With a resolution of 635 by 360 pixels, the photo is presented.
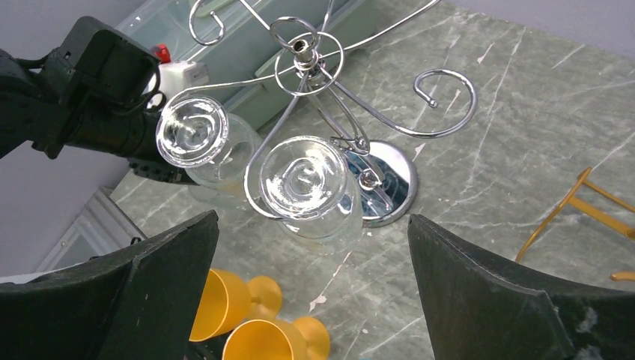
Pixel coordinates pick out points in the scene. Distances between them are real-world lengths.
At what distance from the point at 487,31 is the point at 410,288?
465 mm

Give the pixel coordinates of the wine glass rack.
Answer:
(389,180)

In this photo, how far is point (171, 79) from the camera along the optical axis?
1.264ft

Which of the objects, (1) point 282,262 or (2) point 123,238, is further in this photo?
(2) point 123,238

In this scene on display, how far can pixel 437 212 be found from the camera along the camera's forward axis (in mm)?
500

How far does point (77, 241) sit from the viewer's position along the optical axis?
684mm

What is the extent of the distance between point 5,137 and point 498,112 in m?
0.603

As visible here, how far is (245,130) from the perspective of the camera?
26.0 cm

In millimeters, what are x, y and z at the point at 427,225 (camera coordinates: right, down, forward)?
(40, 18, 124)

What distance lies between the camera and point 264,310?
0.520 metres

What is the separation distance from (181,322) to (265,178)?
0.355 ft

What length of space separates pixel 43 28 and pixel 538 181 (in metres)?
0.794

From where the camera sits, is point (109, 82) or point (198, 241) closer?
point (198, 241)

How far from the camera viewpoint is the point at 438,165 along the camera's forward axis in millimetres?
523

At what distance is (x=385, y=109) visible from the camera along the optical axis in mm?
582

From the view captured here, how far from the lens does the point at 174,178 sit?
404 millimetres

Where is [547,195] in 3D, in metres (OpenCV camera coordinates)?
(0.324, 0.024, 0.465)

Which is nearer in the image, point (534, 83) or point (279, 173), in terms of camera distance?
point (279, 173)
